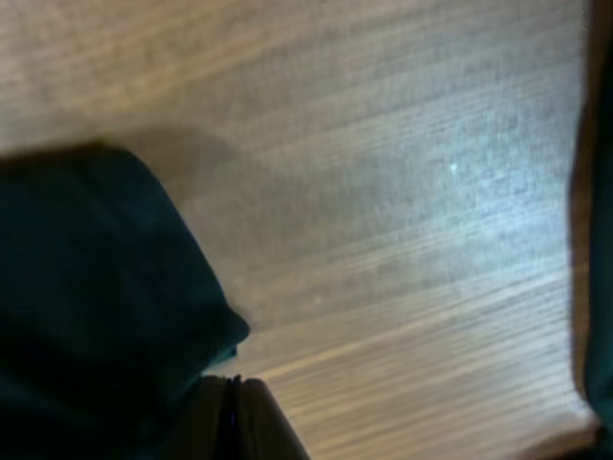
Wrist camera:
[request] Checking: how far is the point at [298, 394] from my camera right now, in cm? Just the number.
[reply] 23.5
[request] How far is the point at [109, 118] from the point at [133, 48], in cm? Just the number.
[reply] 2.3
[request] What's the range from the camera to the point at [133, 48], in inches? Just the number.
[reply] 6.0
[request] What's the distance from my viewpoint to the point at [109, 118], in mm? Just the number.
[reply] 160
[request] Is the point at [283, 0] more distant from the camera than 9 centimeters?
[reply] Yes
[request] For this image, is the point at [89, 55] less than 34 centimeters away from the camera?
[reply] Yes
